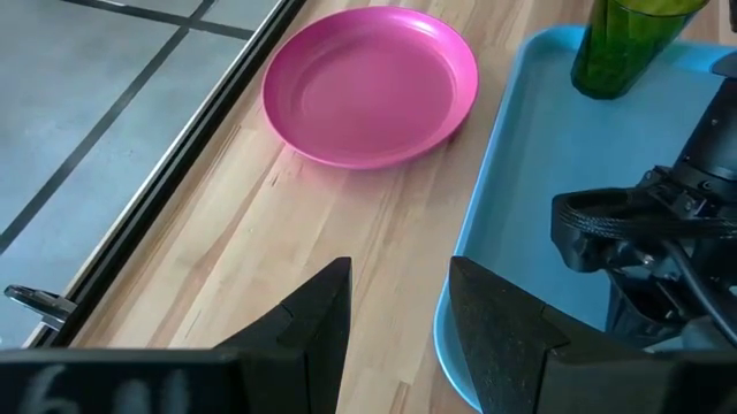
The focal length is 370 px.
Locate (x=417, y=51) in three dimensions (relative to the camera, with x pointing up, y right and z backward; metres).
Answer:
(0.205, 0.060, -0.479)

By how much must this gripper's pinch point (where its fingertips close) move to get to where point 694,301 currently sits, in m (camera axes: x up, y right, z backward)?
(-0.034, 0.177, -0.103)

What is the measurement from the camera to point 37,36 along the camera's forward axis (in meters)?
2.040

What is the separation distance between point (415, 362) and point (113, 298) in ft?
1.004

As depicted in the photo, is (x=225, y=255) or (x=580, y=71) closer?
(x=225, y=255)

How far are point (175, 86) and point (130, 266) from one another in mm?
1646

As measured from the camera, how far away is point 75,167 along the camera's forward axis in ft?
5.221

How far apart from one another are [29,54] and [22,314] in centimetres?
148.7

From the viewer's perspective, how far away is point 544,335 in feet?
0.206

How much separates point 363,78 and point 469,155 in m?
0.170

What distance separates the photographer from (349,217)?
39.0 centimetres

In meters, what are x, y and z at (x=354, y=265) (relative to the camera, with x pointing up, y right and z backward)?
(-0.054, -0.017, -0.366)

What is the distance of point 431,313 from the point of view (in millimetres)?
337

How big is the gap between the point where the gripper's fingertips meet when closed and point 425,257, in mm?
257

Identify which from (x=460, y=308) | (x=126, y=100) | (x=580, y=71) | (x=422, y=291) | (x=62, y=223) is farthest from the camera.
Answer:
(x=126, y=100)

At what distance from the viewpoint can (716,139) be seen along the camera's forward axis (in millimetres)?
199

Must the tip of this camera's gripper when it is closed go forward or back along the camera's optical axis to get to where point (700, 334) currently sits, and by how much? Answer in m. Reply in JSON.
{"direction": "forward", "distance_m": 0.077}

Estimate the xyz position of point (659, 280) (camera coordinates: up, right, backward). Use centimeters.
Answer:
(-4.4, 18.3, -23.4)

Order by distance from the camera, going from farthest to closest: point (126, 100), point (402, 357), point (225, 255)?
point (126, 100) > point (225, 255) > point (402, 357)

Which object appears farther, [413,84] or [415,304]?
[413,84]

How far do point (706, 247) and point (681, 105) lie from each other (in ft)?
0.948

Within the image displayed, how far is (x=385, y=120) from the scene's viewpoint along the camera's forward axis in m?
0.436

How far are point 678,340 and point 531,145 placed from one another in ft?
0.769

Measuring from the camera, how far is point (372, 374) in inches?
12.53

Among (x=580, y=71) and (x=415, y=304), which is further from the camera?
(x=580, y=71)

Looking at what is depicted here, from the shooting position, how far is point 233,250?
0.386 metres

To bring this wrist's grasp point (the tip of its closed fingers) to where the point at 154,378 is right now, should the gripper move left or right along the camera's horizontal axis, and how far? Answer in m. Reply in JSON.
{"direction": "left", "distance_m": 0.031}
